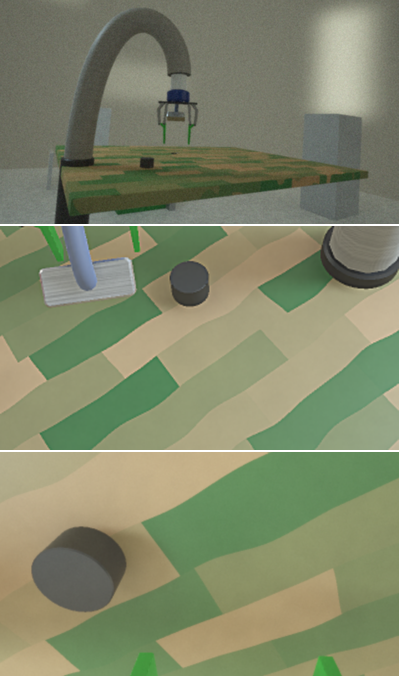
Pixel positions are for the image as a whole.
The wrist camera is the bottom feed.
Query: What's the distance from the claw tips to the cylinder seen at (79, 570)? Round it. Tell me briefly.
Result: Looks like 0.10 meters.
